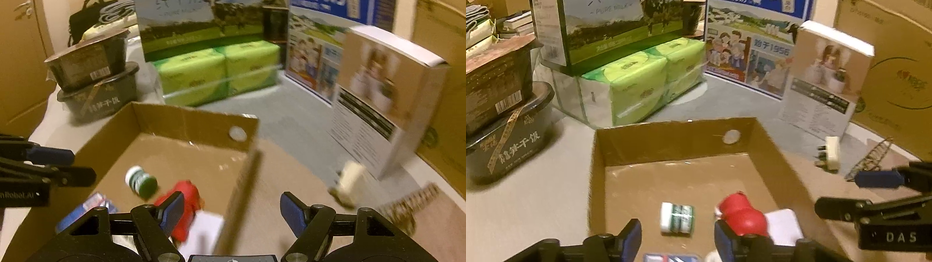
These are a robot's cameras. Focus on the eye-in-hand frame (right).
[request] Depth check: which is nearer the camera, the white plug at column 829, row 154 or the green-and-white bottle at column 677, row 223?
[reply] Should be the green-and-white bottle.
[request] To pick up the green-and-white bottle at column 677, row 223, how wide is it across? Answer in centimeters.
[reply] I'd say 3.3 centimetres.
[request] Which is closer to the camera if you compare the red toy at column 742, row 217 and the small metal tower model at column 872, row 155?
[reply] The red toy is closer to the camera.
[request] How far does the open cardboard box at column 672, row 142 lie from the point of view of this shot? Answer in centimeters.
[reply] Depth: 32.6 centimetres.
